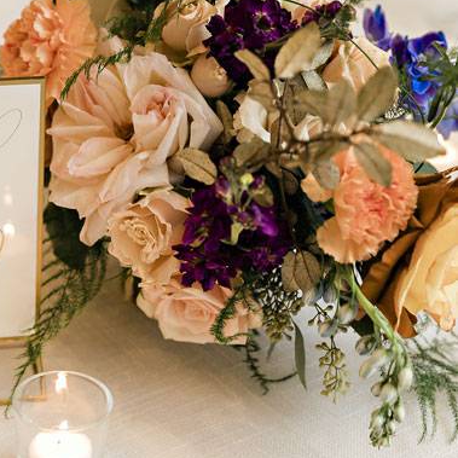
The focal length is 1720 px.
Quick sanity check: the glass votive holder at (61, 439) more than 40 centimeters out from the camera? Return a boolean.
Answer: True
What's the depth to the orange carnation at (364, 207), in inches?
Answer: It's 33.5 inches away.
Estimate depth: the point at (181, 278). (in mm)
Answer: Estimated at 905 millimeters.
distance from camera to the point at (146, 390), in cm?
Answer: Close to 95.9 centimeters.
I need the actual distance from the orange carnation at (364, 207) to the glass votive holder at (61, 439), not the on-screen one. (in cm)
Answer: roughly 19.0 centimeters
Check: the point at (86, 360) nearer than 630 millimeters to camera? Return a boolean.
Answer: False
